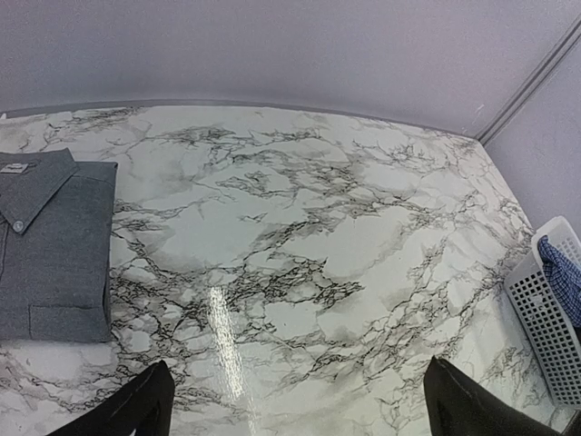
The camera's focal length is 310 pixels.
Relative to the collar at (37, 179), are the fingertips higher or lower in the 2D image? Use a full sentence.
In the 2D image, the fingertips appear lower than the collar at (37, 179).
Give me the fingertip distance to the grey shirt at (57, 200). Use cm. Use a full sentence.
The grey shirt at (57, 200) sits 31.5 centimetres from the gripper's fingertips.
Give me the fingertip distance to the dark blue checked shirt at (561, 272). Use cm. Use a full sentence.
The dark blue checked shirt at (561, 272) sits 41.7 centimetres from the gripper's fingertips.
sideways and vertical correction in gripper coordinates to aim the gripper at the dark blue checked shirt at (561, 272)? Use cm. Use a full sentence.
The alignment correction needed for the dark blue checked shirt at (561, 272) in gripper coordinates is 35.9 centimetres to the right and 10.0 centimetres down.
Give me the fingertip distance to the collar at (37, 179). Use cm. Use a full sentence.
The collar at (37, 179) sits 34.4 centimetres from the gripper's fingertips.
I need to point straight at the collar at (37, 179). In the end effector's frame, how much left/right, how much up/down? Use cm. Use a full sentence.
The in-plane displacement from the gripper axis to the collar at (37, 179) amounts to 28.8 centimetres to the left and 2.6 centimetres up.
